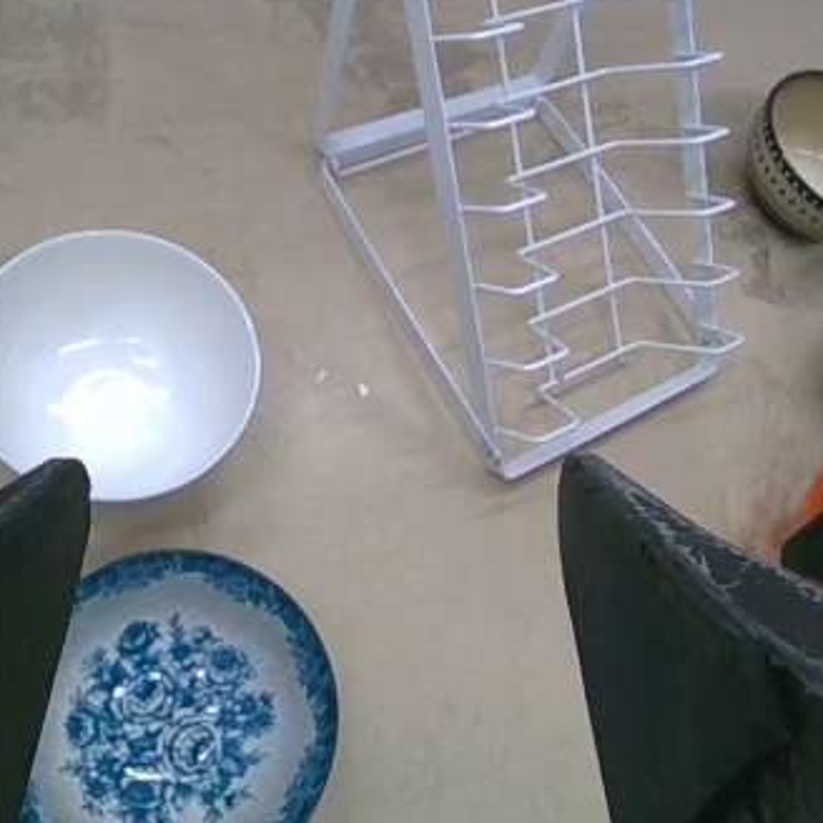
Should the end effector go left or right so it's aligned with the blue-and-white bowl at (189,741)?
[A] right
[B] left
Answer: B
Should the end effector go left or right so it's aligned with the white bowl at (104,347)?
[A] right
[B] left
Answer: B
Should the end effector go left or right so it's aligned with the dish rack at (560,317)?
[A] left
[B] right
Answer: B
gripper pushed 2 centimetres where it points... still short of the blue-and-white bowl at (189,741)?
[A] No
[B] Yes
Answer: B
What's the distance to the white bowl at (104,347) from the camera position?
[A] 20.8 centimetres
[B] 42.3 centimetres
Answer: B
